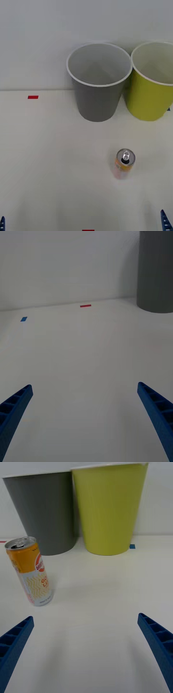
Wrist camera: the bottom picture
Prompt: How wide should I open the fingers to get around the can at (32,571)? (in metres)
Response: ~0.049 metres.

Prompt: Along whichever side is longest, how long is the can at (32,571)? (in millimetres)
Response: ~137 millimetres.

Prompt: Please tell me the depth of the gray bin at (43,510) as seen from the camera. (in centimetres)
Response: ~38.8 centimetres.

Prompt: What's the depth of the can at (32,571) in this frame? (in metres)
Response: ~0.245 metres.

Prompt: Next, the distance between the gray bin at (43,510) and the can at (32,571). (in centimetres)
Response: ~22.7 centimetres.

